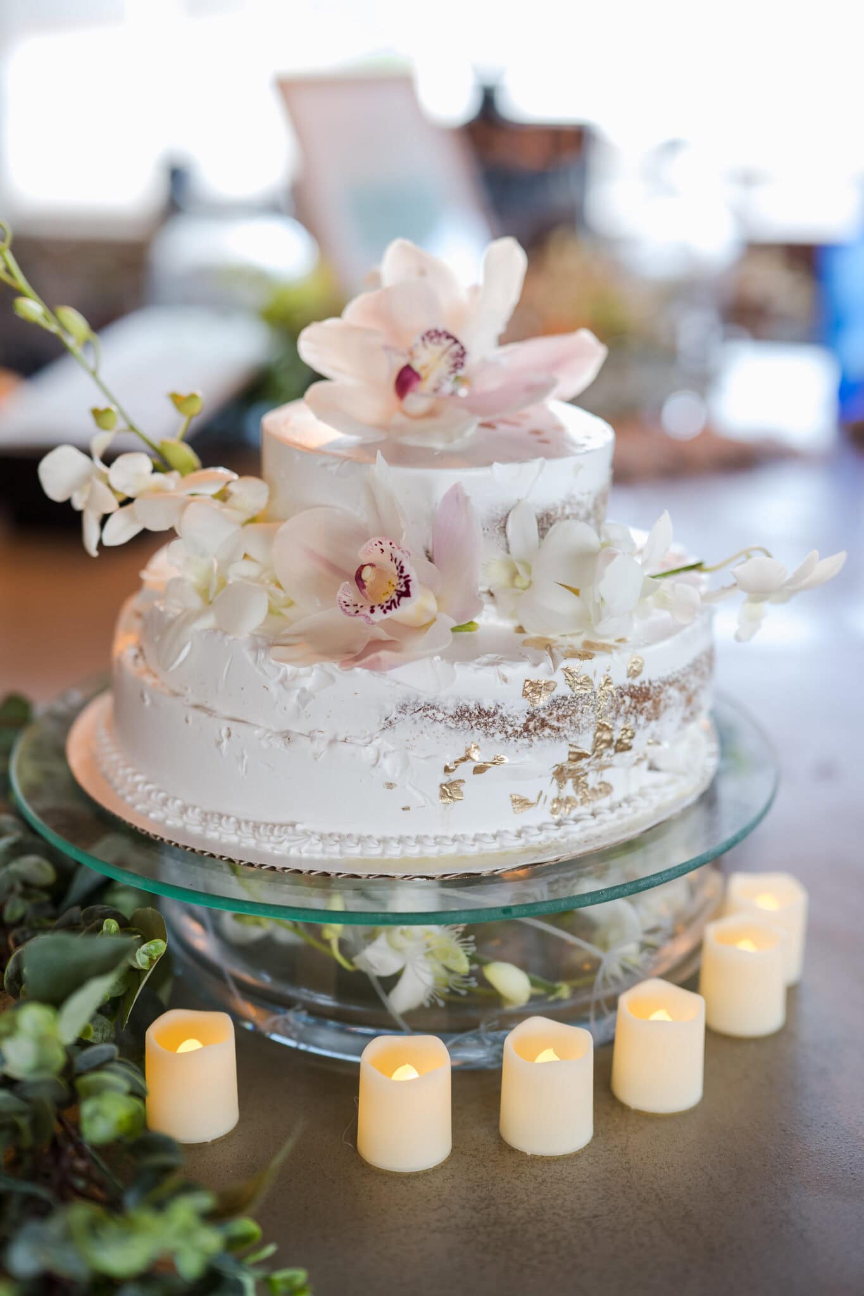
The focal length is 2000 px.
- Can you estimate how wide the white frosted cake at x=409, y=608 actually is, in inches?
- 9.0 inches
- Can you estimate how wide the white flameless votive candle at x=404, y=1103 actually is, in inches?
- 1.4 inches
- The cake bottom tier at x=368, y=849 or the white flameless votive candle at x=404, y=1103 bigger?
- the cake bottom tier
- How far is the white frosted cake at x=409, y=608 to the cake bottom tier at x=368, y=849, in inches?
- 4.2 inches
